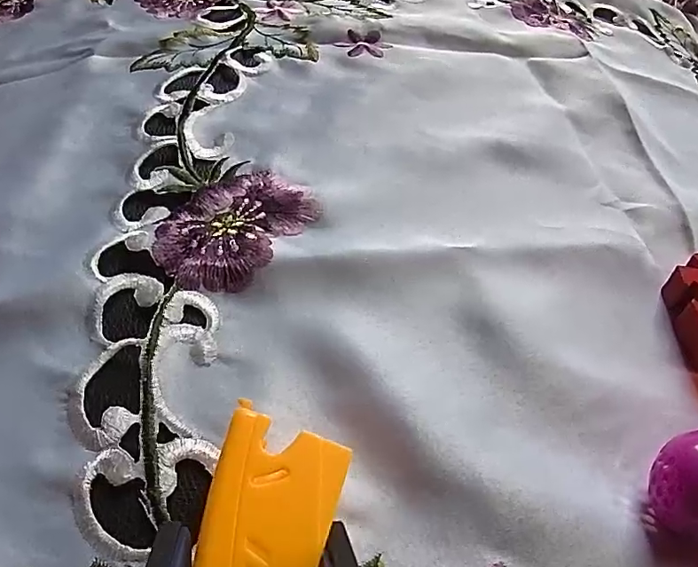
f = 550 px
- depth reading for point <178, 550> (cm): 9.4
- point <181, 456> camera distance (cm): 13.3
- point <574, 284> z distance from camera (cm): 18.5
- camera-to-point <448, 507> distance (cm): 13.2
- sensor-to-point <242, 114> distance (cm): 22.5
- depth at point <169, 397> (cm): 14.4
